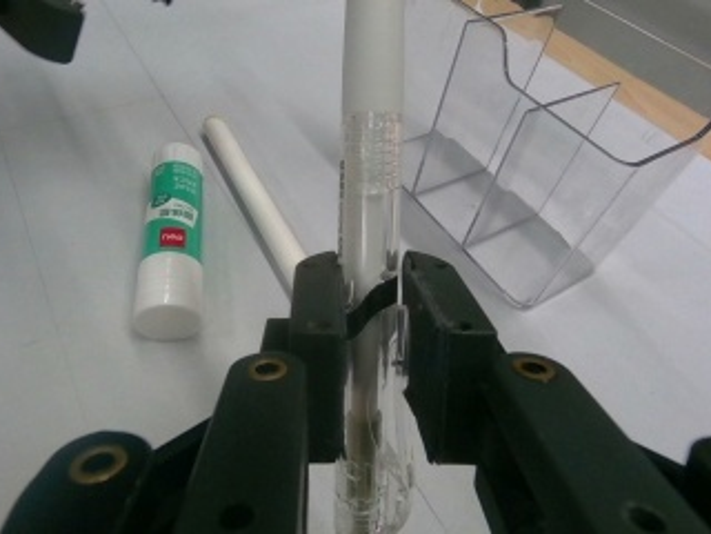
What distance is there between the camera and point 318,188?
26.1 cm

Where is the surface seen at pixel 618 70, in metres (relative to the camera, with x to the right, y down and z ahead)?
(0.112, -0.084, 0.211)

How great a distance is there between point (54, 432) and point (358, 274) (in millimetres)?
133

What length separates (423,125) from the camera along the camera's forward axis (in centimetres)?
23.6

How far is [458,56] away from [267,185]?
114 millimetres

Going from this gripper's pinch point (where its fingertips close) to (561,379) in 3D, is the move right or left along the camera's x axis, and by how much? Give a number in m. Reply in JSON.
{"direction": "right", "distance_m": 0.027}

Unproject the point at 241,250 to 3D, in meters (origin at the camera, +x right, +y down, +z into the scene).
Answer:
(-0.054, -0.008, 0.225)

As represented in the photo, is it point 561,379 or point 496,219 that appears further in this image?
point 496,219

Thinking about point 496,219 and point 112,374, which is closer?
point 112,374

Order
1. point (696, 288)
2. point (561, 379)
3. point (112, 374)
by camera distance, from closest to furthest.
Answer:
point (561, 379), point (112, 374), point (696, 288)

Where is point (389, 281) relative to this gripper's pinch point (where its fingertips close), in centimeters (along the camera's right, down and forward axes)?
(0.5, -0.3, -0.9)

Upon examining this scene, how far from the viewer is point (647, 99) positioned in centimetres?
20.4

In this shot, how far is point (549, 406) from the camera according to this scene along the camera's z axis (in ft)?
0.213

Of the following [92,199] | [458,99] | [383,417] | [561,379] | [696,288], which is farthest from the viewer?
[696,288]

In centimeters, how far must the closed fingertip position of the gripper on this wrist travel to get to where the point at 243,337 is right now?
10.0

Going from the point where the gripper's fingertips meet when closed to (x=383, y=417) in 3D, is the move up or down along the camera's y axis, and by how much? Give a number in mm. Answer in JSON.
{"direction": "down", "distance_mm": 26}

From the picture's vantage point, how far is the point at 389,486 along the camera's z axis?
11.5cm

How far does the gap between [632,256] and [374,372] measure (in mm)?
215

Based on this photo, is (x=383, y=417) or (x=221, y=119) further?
(x=221, y=119)

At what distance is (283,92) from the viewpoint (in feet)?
1.030

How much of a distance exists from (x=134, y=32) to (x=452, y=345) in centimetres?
36.1

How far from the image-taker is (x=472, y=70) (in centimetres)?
19.7

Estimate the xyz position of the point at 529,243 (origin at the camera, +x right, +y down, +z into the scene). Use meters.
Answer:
(0.074, -0.010, 0.209)

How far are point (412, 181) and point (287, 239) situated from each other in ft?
0.266

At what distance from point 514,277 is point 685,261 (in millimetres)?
110

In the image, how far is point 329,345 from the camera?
0.076m

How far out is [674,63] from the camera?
0.191m
